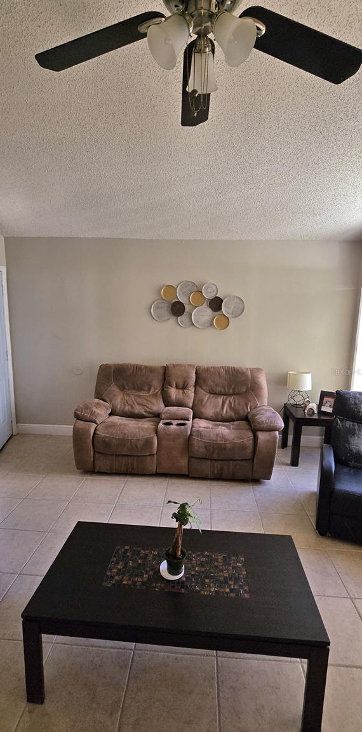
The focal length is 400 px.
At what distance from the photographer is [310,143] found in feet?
9.15

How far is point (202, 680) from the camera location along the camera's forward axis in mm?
1777

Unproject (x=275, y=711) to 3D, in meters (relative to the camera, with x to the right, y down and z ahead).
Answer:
(0.40, 1.46, 1.65)

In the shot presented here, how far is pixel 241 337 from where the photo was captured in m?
4.69

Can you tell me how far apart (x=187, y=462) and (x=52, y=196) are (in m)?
2.78

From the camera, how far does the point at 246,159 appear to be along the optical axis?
9.98 feet

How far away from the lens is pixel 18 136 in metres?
2.82

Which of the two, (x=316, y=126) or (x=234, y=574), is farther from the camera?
(x=316, y=126)

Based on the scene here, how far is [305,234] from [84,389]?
3.12 m

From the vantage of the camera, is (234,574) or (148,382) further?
(148,382)

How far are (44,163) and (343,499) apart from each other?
11.1 ft

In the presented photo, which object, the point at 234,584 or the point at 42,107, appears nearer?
the point at 234,584

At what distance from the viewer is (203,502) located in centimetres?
338

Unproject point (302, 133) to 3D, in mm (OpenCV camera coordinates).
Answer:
(814, -1554, 2683)

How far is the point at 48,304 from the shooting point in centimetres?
476

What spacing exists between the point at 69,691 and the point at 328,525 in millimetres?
1937

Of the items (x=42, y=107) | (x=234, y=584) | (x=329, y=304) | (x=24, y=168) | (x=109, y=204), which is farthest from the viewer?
(x=329, y=304)

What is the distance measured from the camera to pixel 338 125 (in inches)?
101

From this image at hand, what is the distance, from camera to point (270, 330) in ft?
15.3

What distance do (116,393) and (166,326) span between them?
98cm

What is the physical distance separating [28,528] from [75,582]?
134cm

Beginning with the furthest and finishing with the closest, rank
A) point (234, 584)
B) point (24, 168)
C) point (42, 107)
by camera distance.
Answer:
point (24, 168), point (42, 107), point (234, 584)

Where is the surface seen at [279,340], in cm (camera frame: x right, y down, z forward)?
(115, -30, 467)
